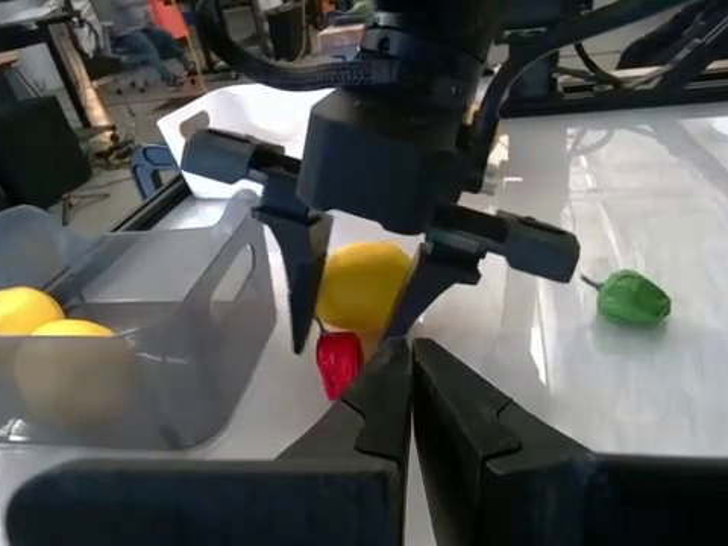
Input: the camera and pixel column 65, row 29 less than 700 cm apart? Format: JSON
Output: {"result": true}
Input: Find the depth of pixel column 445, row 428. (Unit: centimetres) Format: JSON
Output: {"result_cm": 7.3}
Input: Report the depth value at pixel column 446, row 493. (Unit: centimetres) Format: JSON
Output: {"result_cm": 7.4}
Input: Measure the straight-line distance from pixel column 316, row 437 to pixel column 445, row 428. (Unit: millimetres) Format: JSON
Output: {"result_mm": 21}
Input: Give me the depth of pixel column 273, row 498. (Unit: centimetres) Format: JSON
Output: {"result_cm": 3.5}
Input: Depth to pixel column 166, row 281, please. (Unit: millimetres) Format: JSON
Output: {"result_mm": 345}
